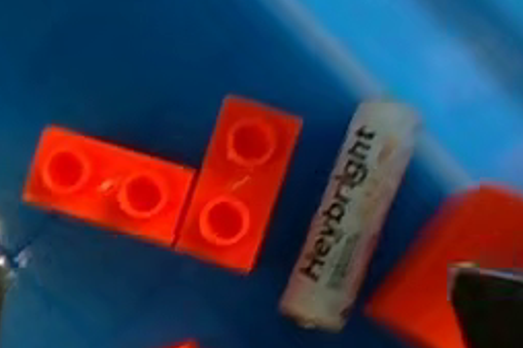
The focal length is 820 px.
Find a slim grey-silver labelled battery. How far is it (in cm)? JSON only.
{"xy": [346, 209], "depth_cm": 16.1}
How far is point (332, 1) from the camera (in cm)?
16.9
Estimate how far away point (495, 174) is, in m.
0.165
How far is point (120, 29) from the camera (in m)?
0.176
